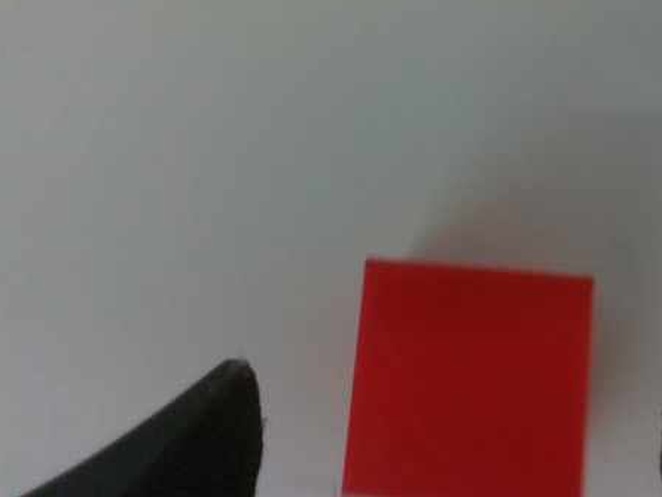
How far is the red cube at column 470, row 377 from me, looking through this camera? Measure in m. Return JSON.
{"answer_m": 0.142}
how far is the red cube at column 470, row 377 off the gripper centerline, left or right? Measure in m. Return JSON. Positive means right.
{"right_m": 0.003}
